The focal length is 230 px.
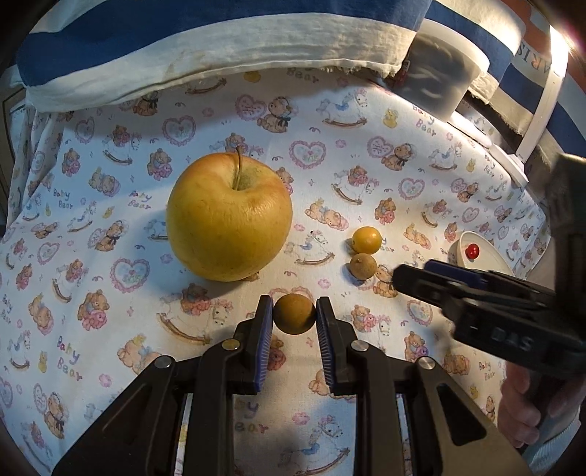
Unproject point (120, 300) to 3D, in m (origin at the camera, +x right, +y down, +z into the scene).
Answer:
(-0.126, 0.041, 0.126)

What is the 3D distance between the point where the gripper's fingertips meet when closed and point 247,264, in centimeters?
3.5

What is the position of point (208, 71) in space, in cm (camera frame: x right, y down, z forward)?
(-5.5, -11.4, 10.8)

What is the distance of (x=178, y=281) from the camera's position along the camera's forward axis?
152mm

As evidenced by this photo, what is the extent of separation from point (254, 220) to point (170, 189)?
0.144m

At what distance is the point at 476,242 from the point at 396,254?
0.195 meters

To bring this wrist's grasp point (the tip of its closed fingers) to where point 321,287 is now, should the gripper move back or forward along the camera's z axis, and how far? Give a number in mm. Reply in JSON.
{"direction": "forward", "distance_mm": 50}

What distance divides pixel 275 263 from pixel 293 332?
79 mm

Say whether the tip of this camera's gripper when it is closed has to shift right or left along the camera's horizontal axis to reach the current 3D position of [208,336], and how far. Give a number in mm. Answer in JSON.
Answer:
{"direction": "left", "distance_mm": 55}

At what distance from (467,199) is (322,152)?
0.721 feet

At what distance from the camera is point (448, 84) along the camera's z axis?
146 millimetres

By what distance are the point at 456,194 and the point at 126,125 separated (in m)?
0.400

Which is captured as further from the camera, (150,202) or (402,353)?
(150,202)

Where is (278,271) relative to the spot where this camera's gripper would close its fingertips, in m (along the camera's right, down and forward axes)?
(-0.011, -0.013, 0.050)

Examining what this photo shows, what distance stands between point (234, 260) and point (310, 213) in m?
0.127

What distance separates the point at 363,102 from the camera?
165 millimetres

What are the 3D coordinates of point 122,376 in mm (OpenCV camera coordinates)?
(-109, 85, 94)

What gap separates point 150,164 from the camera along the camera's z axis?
192 millimetres

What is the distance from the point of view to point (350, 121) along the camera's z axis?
178 mm

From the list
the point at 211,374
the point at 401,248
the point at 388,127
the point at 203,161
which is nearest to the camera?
the point at 211,374

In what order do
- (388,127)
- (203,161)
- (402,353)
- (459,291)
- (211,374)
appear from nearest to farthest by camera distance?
(211,374) → (459,291) → (203,161) → (402,353) → (388,127)

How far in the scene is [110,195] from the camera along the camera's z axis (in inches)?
7.45

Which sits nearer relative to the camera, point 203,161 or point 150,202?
point 203,161

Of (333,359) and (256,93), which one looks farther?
(256,93)

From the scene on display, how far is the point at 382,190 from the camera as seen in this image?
9.44 inches

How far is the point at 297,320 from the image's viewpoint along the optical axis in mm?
110

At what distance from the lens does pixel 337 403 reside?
4.77 inches
